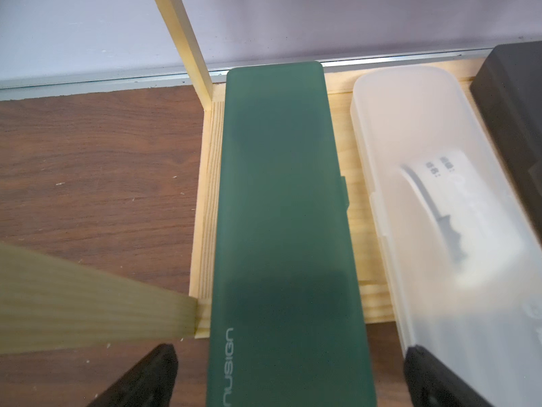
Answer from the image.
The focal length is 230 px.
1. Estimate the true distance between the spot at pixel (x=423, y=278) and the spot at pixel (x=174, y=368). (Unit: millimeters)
About 118 mm, straight-line.
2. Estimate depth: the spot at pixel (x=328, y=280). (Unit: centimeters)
10.5 cm.
